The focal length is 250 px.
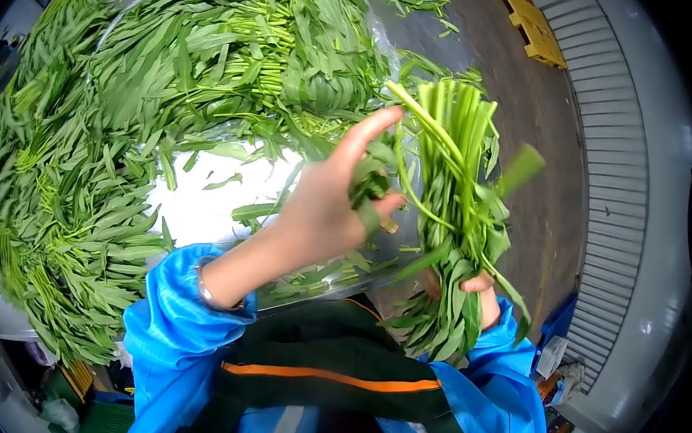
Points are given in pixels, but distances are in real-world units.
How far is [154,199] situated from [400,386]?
51.0cm

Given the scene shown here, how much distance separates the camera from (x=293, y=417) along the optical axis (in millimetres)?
151

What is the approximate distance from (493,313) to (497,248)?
0.14 metres

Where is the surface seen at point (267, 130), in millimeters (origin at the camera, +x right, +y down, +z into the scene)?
(-126, -142, 376)

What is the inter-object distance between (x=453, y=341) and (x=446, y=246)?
13.3 cm

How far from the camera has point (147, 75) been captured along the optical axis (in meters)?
0.26

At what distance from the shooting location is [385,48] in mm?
462

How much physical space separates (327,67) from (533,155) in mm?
2231

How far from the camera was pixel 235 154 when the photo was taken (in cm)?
41.2

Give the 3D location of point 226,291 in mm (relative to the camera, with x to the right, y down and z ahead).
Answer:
(-103, 65, 191)

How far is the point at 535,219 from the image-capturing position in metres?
1.83

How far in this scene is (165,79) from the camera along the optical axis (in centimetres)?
26.6

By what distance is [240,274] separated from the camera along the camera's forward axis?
0.19 metres

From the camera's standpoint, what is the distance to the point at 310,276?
48.8 cm

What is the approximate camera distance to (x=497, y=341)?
0.28 metres

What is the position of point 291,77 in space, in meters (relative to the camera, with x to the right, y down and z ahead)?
(-0.082, -0.222, 0.347)
